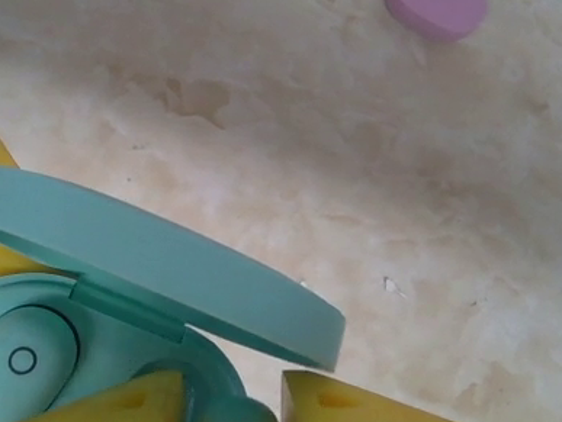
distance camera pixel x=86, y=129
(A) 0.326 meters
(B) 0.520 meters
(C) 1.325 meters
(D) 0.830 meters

(A)

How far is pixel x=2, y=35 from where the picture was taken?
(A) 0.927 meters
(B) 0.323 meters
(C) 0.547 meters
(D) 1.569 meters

(B)

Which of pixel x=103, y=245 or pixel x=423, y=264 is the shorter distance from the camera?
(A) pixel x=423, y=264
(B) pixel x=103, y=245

(B)

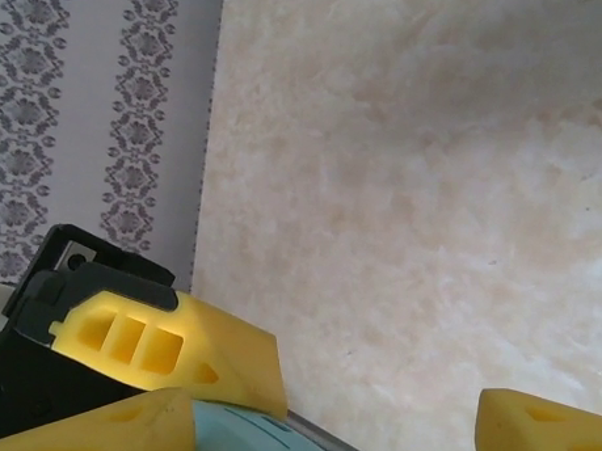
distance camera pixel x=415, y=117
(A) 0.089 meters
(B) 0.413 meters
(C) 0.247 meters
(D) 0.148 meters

(B)

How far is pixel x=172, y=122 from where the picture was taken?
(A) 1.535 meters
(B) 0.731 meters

(B)

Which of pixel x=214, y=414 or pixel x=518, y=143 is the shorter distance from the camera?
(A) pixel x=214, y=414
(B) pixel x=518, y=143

(A)

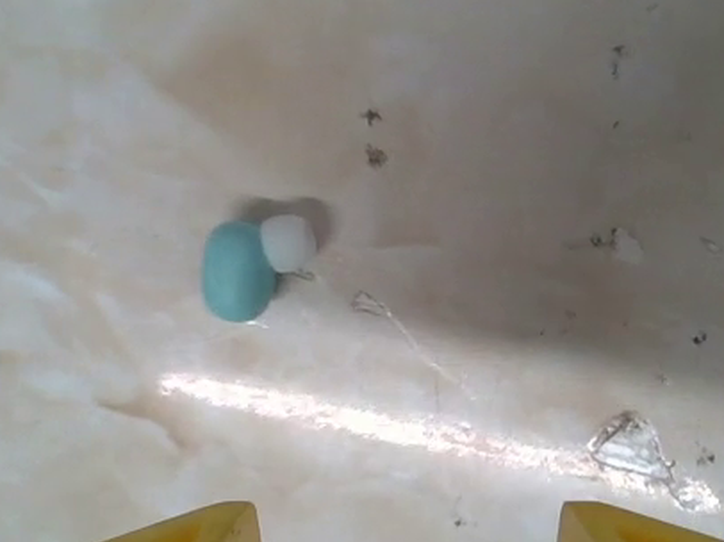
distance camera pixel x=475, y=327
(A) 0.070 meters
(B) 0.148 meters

(B)

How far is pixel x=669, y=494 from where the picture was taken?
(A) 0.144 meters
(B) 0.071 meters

(A)

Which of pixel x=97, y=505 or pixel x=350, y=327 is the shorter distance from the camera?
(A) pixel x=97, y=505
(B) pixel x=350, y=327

(B)

